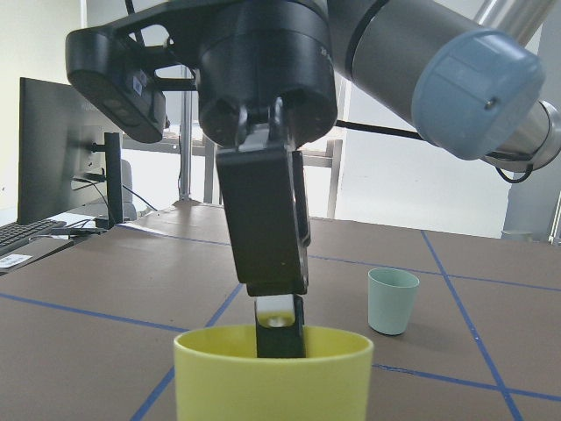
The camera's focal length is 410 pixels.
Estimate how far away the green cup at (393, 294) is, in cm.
62.7
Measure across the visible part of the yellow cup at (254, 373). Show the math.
True span ≈ 7.3 cm
Edge pixels: (175, 373), (369, 373)
Apparent span = 369 - 175 = 194 px
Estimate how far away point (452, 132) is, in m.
0.259
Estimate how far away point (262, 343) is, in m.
0.193
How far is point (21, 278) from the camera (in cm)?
70.7
